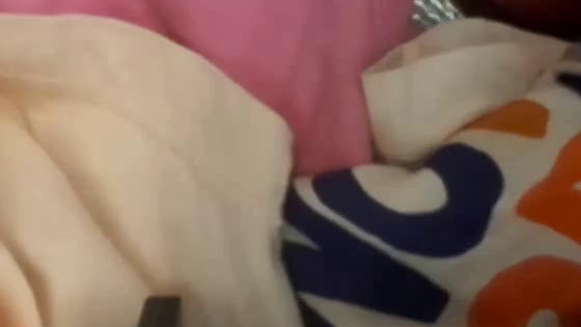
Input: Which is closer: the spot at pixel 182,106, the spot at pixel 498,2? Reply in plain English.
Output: The closer one is the spot at pixel 182,106.
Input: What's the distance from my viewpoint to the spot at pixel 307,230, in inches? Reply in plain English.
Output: Maybe 6.0in.
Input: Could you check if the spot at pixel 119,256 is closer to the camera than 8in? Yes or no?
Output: Yes.
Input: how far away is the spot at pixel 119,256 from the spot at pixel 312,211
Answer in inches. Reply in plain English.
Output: Close to 1.6in.
